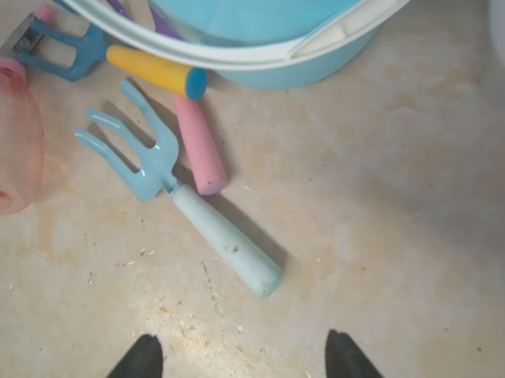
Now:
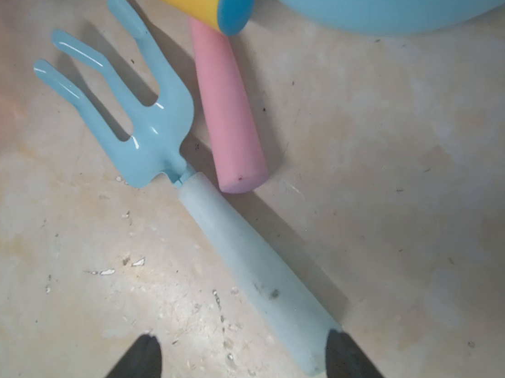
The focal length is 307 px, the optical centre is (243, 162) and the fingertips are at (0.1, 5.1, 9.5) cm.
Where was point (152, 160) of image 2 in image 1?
[155, 182]
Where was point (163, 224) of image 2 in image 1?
[165, 224]
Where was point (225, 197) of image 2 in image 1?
[202, 198]
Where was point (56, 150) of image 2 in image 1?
[90, 186]
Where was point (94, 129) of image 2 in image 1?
[116, 168]
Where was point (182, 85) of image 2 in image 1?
[170, 132]
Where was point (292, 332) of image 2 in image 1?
[247, 270]
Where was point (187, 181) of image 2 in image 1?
[177, 190]
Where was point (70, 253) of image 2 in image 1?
[104, 254]
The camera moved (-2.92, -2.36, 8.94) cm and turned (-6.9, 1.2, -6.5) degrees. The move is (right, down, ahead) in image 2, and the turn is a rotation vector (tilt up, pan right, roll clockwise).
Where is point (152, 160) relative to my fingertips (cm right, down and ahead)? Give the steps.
Match in image 1: (155, 182)
Lens distortion: small, but non-square pixels can throw off triangulation
Depth ≈ 16.7 cm
Right of the camera = (x − centre x) × depth / focal length = (152 − 243) × 16.7 / 307 = -5.0 cm
Down from the camera = (y − centre y) × depth / focal length = (160 − 162) × 16.7 / 307 = -0.1 cm
From the fingertips = (right, down, depth) − fingertips = (-5.0, -0.1, 16.7) − (0.1, 5.1, 9.5) = (-5.1, -5.2, 7.2) cm
Between the fingers? no
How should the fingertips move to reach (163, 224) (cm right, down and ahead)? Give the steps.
Match in image 1: (165, 224)
Lens distortion: small
With the camera's turn undone = (165, 224) rotated by (6.9, -1.2, 6.5) degrees = (155, 177)
Shift in y = 177 − 224 = -47 px
Pixels from centre = 177 − 162 = 15 px
Depth = (focal length × move down − pixels from centre × move ahead) / shift = (307 × (-2.36) − 15 × 8.94) / (-47) = (-724.52 − 134.1) / (-47) = -858.62 / (-47) = 18.3 cm
Right of the camera ≈ -4.8 cm
Down from the camera ≈ 3.4 cm
From the fingertips = (right, down, depth) − fingertips = (-4.8, 3.4, 18.3) − (0.1, 5.1, 9.5) = (-4.9, -1.7, 8.8) cm
Between the fingers? no
